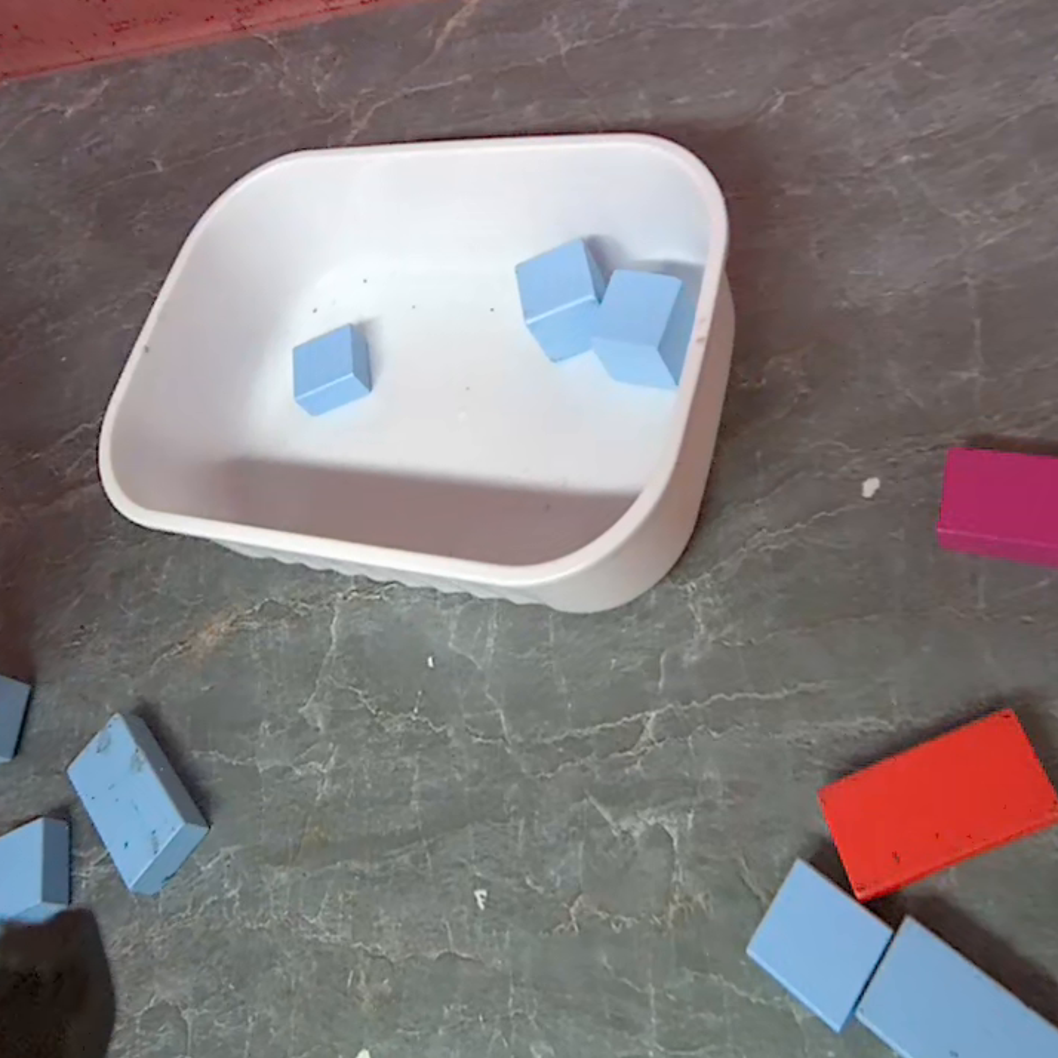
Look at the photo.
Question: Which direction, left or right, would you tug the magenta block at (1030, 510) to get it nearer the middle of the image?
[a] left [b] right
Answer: [a] left

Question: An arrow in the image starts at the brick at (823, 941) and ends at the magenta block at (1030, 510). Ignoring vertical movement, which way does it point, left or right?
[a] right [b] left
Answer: [a] right

